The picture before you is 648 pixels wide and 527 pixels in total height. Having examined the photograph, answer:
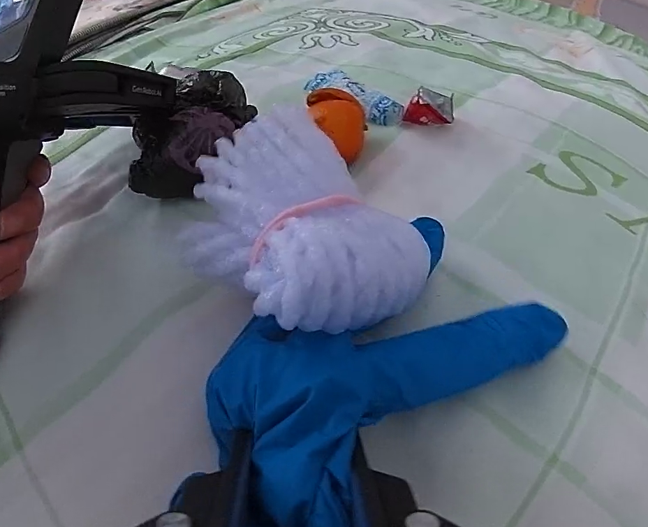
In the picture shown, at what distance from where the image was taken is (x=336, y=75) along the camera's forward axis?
0.947 ft

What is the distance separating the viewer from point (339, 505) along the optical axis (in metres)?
0.09

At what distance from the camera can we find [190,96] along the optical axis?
8.33 inches

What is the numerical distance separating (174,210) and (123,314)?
0.228 ft

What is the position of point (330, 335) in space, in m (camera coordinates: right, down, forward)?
(0.002, 0.021, 0.126)

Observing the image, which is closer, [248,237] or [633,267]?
[248,237]

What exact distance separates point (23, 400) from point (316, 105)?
0.663 feet

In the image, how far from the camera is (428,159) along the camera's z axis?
0.23m

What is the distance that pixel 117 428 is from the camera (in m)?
0.13

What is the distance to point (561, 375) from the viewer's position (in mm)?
133

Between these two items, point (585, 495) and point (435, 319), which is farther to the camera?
point (435, 319)

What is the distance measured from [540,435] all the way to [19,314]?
0.761 feet

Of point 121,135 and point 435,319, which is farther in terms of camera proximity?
point 121,135

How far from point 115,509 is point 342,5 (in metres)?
0.62

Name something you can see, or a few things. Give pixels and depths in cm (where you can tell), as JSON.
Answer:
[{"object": "blue rubber glove", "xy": [317, 404], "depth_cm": 10.4}, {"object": "white foam net", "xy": [310, 243]}]

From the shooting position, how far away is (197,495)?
79 mm

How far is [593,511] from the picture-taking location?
9.8cm

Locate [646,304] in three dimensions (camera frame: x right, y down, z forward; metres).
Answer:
(0.146, 0.011, 0.154)
